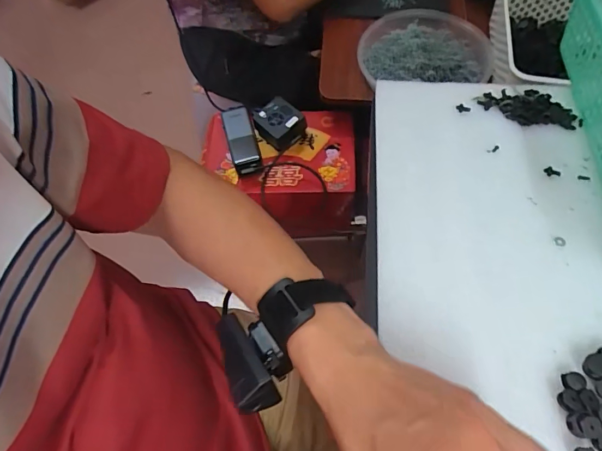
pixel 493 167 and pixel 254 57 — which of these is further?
pixel 254 57

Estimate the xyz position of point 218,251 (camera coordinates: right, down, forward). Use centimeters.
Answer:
(-6.2, 2.0, 31.0)

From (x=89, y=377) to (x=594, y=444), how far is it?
33.6 cm

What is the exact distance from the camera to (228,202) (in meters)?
0.335

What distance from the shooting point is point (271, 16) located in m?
0.841

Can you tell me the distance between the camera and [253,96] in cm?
101.8

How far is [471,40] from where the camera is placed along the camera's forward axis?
0.791 m

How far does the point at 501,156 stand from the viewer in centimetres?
39.7

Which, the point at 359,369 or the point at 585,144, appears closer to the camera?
the point at 359,369

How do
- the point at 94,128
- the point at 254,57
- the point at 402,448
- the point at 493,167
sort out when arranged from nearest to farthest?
the point at 402,448 → the point at 94,128 → the point at 493,167 → the point at 254,57

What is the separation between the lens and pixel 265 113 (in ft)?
2.569

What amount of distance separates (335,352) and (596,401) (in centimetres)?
18.7

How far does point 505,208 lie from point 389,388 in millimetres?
222

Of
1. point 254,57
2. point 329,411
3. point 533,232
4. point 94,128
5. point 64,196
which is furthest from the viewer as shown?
point 254,57

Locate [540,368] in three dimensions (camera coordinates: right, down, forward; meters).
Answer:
(0.177, 0.105, 0.303)

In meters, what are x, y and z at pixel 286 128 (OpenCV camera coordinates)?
(-0.028, -0.183, 0.779)

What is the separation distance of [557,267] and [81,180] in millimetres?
373

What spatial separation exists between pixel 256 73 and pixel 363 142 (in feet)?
1.154

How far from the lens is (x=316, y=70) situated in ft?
3.194

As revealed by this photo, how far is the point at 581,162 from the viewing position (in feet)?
1.272

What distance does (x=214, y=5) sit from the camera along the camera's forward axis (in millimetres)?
883

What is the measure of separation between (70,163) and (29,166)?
0.099ft

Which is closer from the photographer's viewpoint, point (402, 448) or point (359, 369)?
point (402, 448)
